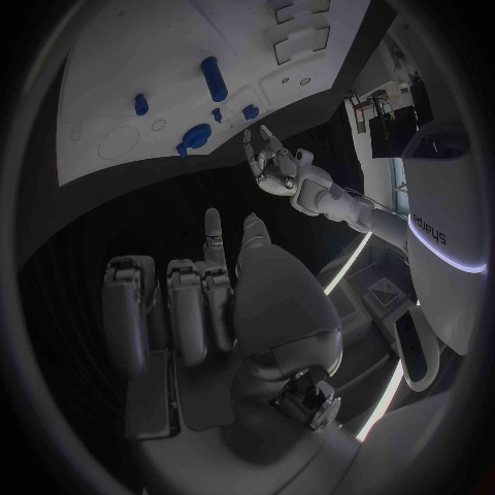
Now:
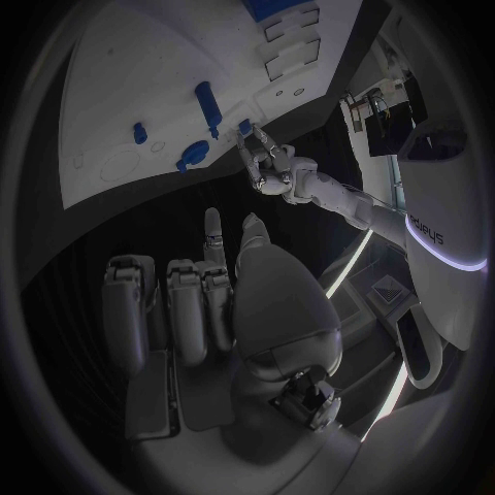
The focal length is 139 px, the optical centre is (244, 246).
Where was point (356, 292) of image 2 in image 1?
[353, 293]
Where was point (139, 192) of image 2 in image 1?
[138, 175]
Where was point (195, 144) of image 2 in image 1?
[197, 127]
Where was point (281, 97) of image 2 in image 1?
[286, 85]
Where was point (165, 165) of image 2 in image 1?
[165, 147]
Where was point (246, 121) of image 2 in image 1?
[251, 106]
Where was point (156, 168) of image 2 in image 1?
[156, 149]
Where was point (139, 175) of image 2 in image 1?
[138, 156]
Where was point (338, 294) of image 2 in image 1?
[336, 294]
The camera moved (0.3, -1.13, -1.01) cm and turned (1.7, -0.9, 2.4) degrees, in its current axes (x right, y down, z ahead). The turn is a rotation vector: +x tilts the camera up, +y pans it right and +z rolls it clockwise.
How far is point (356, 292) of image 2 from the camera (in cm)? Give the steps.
Same point in image 1: (353, 293)
Lens distortion: too large to triangulate
Depth by eye ~ 195.5 cm
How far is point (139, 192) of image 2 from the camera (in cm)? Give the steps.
Same point in image 1: (138, 175)
Lens distortion: too large to triangulate
Depth by eye ~ 27.2 cm
